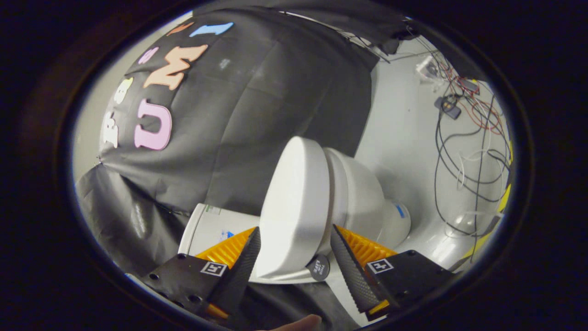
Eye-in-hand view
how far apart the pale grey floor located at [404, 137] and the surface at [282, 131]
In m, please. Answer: 0.535
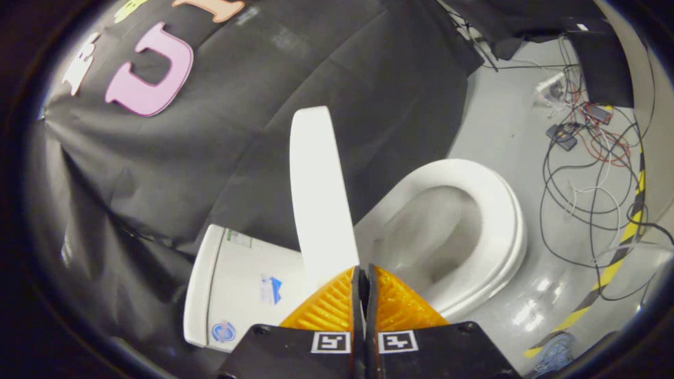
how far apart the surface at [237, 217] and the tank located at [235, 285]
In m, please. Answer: 0.363
